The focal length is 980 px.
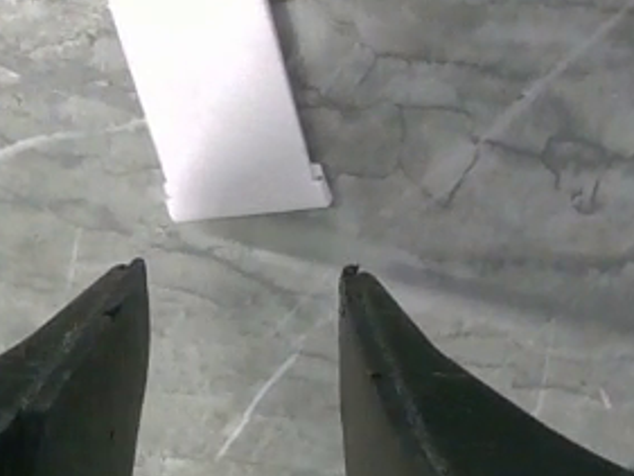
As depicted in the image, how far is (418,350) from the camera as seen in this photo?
10.9 centimetres

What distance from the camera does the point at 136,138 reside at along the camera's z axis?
0.158 metres

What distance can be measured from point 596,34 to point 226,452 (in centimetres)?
10.5

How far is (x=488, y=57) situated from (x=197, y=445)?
0.316 ft

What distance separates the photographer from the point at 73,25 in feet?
0.490

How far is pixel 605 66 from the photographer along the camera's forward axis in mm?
137

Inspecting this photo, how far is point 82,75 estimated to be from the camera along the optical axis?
0.154 meters

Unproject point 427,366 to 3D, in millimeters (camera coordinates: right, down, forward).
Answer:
(11, 13, 103)

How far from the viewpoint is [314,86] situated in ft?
0.482

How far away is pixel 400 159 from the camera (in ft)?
0.494

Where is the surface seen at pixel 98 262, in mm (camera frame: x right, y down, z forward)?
(-39, 4, 173)

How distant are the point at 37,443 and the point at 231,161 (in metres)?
0.078

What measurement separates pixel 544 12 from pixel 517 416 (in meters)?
0.065

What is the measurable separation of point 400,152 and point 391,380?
0.059 meters

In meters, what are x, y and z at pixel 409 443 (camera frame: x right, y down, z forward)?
(0.007, 0.017, 0.082)

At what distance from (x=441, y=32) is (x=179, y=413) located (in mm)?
91

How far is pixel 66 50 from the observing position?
15.2 centimetres

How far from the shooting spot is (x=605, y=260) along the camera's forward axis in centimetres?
15.3
